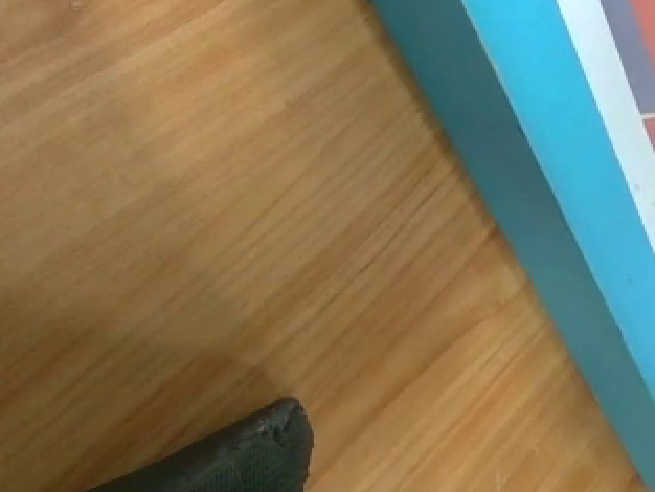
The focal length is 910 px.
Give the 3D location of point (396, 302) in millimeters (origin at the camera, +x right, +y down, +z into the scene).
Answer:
(13, 10, 167)

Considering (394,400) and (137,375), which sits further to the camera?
(394,400)

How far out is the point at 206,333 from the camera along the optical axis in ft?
0.466

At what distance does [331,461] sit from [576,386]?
0.079 m

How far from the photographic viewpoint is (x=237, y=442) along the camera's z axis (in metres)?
0.124

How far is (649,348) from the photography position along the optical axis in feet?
0.652

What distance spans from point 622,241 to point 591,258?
0.044 ft

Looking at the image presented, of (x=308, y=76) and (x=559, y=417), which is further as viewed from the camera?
(x=559, y=417)

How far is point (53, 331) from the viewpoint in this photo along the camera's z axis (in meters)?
0.127

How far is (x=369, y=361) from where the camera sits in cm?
16.5

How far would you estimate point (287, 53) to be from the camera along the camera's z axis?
142 millimetres

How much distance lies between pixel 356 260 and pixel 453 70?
36mm

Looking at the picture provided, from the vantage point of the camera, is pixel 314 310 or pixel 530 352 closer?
pixel 314 310

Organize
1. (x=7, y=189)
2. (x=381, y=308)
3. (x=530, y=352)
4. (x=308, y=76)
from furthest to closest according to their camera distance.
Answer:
(x=530, y=352), (x=381, y=308), (x=308, y=76), (x=7, y=189)

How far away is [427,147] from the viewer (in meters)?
0.165

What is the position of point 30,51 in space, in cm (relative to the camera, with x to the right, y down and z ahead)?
(-3.3, -2.3, 11.9)

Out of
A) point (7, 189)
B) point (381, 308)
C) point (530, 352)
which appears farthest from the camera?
point (530, 352)

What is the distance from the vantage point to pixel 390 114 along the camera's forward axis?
0.157m

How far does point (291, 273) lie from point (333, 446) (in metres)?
0.034

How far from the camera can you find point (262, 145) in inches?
5.60

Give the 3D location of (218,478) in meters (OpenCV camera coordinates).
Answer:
(-0.013, 0.029, 0.117)

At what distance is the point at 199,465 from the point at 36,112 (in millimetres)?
47
